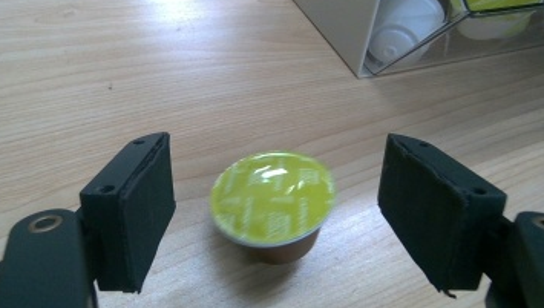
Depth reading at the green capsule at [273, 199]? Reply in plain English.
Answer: The distance from the camera to the green capsule at [273, 199] is 13.2 centimetres.
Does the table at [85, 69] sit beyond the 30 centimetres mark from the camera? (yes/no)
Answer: no
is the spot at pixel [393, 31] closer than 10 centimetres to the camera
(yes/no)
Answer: no
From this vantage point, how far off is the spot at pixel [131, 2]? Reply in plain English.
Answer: The spot at pixel [131, 2] is at a depth of 26.8 centimetres.
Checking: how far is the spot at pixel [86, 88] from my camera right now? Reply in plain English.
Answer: In this image, the depth of the spot at pixel [86, 88] is roughly 20.5 centimetres.
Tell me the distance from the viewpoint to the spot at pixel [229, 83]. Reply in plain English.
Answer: The spot at pixel [229, 83] is at a depth of 22.8 centimetres.
